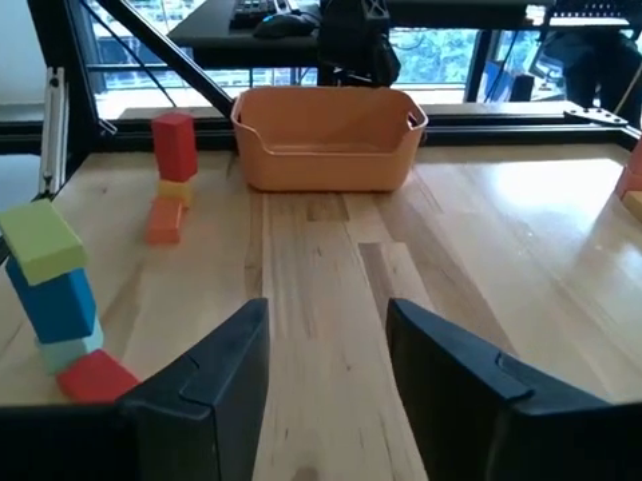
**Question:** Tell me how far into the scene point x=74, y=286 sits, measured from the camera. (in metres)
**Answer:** 0.237

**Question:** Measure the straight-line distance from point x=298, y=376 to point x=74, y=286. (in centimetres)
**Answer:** 14.7

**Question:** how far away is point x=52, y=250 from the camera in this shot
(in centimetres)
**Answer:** 20.8

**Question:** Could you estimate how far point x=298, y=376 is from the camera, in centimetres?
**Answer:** 28.3

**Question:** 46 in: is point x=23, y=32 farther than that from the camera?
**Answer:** yes

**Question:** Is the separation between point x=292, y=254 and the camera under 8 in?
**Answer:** no

